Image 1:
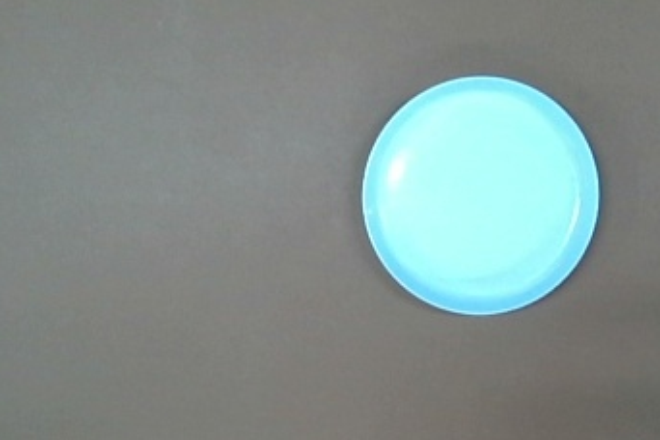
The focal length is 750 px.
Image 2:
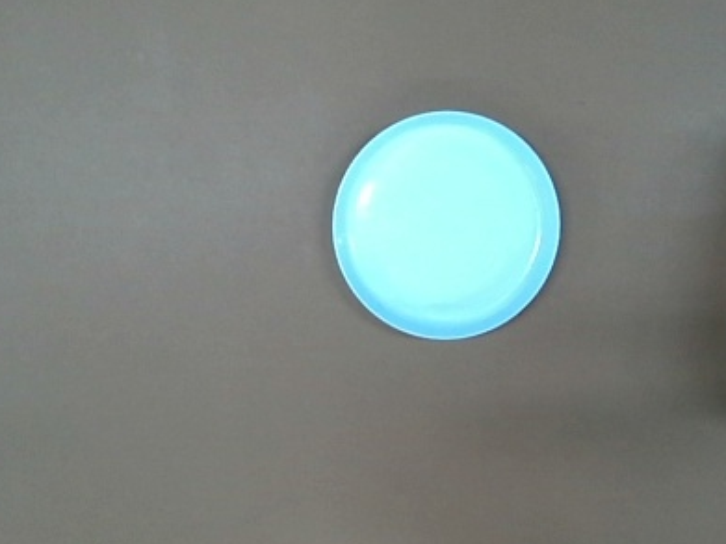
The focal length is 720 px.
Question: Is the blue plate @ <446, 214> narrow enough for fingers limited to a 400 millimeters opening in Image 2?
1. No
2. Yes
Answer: 2.

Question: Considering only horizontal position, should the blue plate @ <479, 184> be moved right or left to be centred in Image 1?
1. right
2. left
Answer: 2.

